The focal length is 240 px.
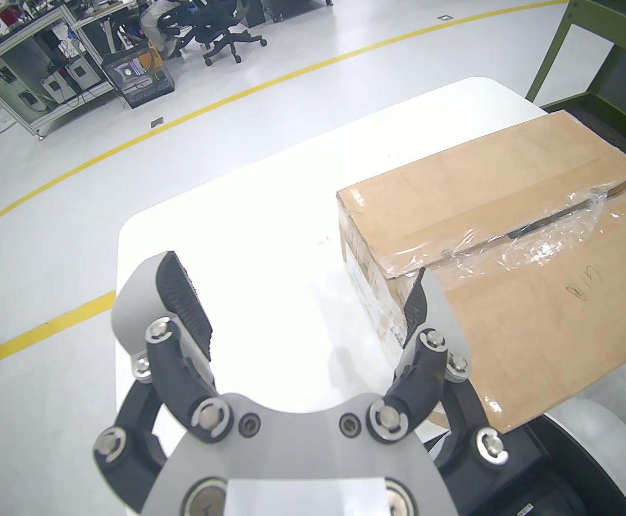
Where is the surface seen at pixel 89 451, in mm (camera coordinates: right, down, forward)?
(-902, 784, 822)

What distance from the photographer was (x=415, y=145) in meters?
0.497

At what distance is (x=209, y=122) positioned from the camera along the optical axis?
1.755 meters

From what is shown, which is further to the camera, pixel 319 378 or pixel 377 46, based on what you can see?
pixel 377 46

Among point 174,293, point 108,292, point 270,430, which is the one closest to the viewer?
point 270,430

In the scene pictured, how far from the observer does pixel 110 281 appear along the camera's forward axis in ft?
3.916

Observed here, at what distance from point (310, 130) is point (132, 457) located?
173.8 centimetres

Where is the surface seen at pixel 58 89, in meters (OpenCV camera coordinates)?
(-2.459, -1.636, 1.941)

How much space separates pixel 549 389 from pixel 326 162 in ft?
1.583

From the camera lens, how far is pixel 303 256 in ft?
1.361

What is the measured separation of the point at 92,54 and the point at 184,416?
3310mm

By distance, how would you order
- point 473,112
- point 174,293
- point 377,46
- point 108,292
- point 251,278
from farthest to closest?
point 377,46 → point 108,292 → point 473,112 → point 251,278 → point 174,293

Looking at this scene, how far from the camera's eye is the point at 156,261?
0.315ft

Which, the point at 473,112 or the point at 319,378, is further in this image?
the point at 473,112

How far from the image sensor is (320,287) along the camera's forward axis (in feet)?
1.261

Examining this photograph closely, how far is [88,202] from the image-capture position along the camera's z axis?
1.518m

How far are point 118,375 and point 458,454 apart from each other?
1.587 feet

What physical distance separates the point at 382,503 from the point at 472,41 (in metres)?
2.908

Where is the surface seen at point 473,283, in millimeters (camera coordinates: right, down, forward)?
(128, 21, 190)

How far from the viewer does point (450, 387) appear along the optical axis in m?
0.081

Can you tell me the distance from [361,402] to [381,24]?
322.7 cm

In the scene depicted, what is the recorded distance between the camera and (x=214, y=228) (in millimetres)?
469
